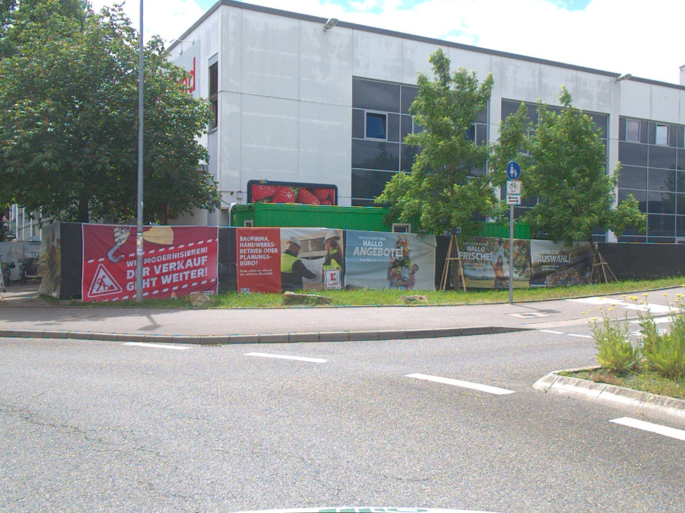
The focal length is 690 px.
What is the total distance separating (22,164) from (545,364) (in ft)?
42.5

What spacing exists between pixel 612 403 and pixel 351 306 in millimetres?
9606

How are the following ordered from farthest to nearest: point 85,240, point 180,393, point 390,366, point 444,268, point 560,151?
point 560,151, point 444,268, point 85,240, point 390,366, point 180,393

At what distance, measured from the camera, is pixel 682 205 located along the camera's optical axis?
38993mm

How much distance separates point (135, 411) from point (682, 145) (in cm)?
3890

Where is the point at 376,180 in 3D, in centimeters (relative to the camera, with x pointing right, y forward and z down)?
(144, 2914, -305)

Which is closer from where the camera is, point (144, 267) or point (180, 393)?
point (180, 393)

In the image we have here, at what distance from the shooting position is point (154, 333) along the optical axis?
1223cm

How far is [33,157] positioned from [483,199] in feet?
41.3

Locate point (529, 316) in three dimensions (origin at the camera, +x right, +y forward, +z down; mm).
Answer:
(3868, 14307, 1192)

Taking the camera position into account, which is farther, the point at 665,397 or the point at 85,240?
the point at 85,240

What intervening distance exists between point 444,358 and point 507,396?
2.69 metres

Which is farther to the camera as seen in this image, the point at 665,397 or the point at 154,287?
the point at 154,287

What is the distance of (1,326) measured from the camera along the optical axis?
13.4 metres

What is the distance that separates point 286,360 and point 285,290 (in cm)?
1016

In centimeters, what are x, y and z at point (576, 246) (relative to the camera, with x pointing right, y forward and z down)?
(879, 2609, -38)

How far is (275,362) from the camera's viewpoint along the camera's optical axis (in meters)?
9.63

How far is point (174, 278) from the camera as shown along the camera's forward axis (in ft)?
60.8

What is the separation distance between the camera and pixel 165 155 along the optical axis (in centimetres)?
1750

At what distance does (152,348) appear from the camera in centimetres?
1116

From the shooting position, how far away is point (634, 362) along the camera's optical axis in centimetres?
784

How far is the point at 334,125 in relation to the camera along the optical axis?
2790 cm

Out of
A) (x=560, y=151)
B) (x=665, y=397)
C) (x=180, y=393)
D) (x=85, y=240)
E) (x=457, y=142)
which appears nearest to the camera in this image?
(x=665, y=397)
